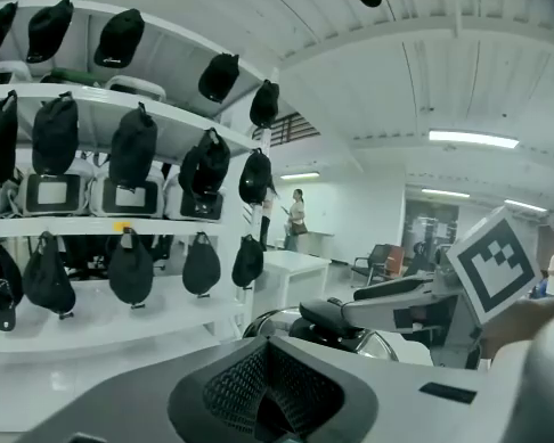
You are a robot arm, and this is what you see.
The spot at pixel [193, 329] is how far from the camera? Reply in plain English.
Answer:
The z-distance from the camera to the spot at pixel [193, 329] is 110.6 centimeters.
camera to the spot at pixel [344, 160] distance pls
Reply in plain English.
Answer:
From the lens, the spot at pixel [344, 160] is about 402.8 centimeters away.
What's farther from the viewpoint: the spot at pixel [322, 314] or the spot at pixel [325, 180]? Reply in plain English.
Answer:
Of the spot at pixel [322, 314] and the spot at pixel [325, 180], the more remote from the camera is the spot at pixel [325, 180].
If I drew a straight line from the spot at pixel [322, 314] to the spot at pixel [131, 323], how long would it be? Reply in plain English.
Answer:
The distance of the spot at pixel [322, 314] from the spot at pixel [131, 323] is about 72.6 centimeters.
